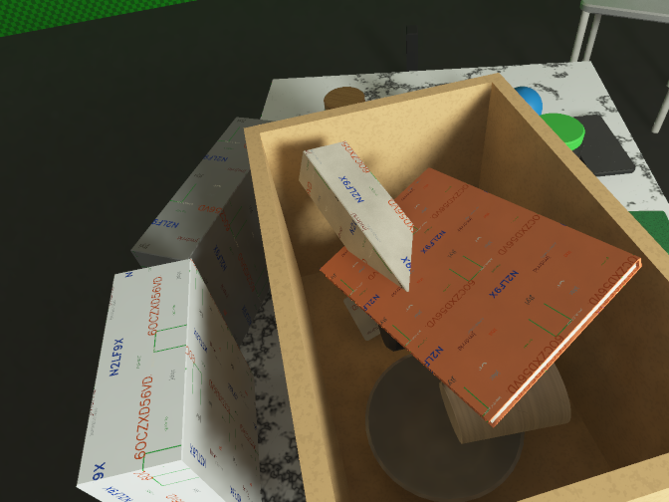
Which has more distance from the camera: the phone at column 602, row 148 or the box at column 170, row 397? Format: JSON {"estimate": "phone"}
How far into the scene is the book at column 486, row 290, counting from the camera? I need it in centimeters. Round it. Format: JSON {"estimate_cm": 32}
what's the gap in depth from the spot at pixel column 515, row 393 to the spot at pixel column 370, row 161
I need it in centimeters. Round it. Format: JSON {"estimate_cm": 24}
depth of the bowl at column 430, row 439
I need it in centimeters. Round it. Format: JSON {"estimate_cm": 46}
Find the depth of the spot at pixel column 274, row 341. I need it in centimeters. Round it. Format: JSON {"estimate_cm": 57}
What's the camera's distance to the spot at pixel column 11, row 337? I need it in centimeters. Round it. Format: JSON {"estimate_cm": 164}
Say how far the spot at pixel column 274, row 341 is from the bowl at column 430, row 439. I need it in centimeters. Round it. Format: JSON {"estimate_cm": 21}
